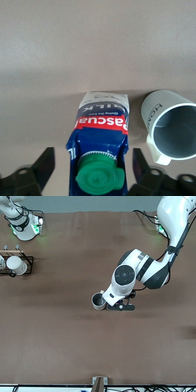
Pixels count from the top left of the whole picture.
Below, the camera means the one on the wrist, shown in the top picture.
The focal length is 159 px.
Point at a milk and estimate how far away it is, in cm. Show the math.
Pixel: (101, 138)
Edges: (67, 143), (128, 144)
Size in the image = sqrt((128 - 67)**2 + (144 - 143)**2) = 61 px
Actual size ~ 4.6 cm
Depth = focal length * actual size / size in the image = 159 * 4.6 / 61 = 12.0 cm
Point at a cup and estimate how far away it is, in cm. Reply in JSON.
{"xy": [181, 124], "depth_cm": 27.6}
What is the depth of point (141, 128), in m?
0.310
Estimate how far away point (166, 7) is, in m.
0.251
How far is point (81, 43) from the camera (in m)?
0.274
